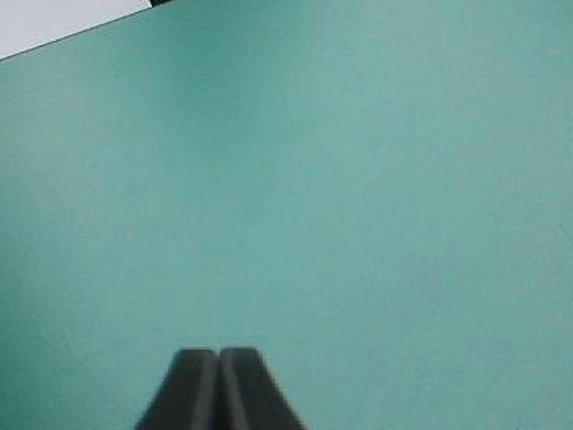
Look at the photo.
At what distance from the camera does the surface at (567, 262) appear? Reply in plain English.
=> The surface at (567, 262) sits about 59.7 centimetres away.
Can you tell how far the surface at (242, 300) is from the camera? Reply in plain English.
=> Depth: 56.4 centimetres.
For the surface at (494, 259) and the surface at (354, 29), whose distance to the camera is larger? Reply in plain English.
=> Looks like the surface at (354, 29).
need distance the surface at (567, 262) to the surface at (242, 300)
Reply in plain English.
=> About 24.8 centimetres apart.
